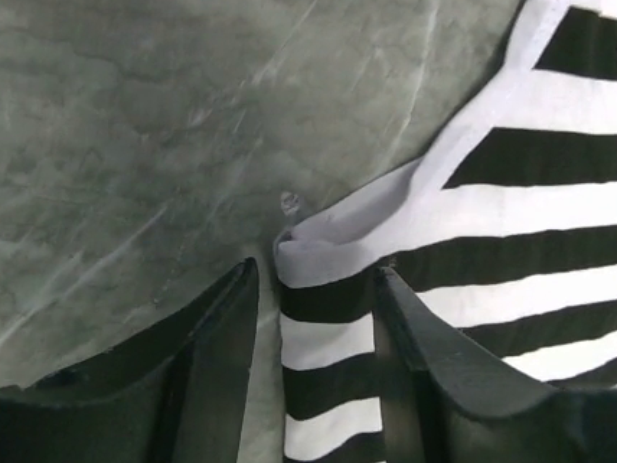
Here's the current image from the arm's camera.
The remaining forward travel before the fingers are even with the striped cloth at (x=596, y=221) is 0.061 m.
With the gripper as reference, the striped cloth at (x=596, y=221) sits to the right.
